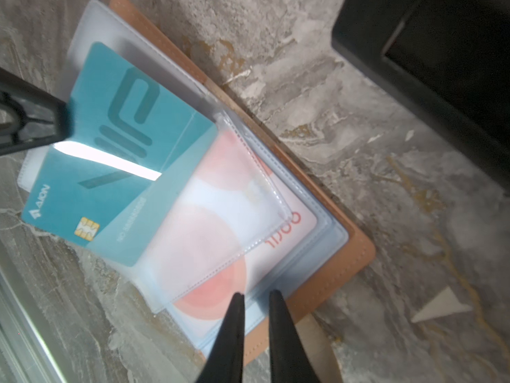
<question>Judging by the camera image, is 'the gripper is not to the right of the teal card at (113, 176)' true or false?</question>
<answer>false</answer>
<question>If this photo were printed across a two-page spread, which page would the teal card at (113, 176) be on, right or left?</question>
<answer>left</answer>
